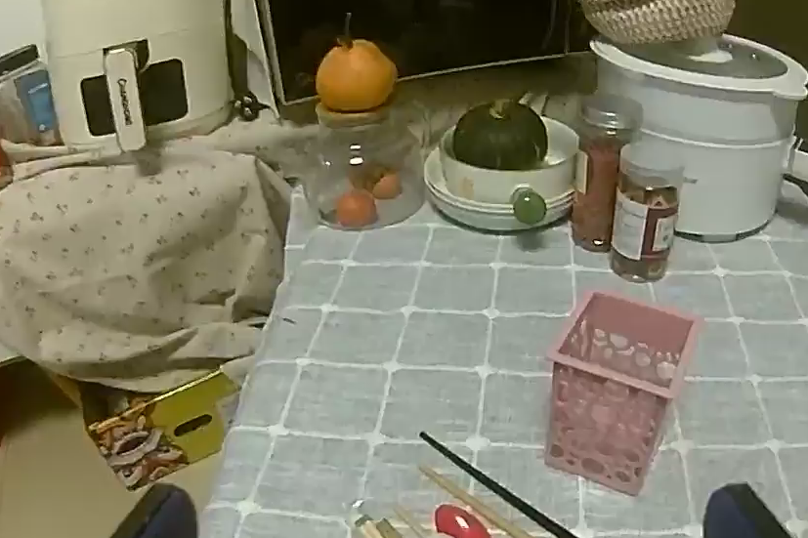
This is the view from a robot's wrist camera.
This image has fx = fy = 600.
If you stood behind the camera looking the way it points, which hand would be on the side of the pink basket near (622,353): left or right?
Right.
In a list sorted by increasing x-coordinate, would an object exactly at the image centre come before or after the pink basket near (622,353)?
Before.
